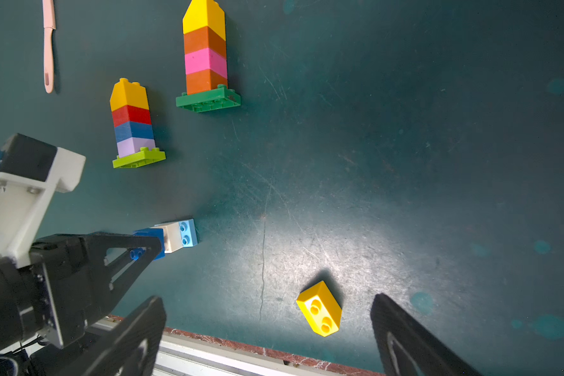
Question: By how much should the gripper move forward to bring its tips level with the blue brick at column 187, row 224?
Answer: 16.1 cm.

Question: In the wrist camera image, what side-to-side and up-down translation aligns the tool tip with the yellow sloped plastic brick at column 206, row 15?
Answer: 5.9 cm left and 13.6 cm up.

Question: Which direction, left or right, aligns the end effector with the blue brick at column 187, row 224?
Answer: Left.

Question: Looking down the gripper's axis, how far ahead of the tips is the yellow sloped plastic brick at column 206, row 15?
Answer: 19.7 cm.

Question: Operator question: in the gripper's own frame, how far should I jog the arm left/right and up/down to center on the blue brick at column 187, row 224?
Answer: 9.8 cm left and 7.3 cm down.

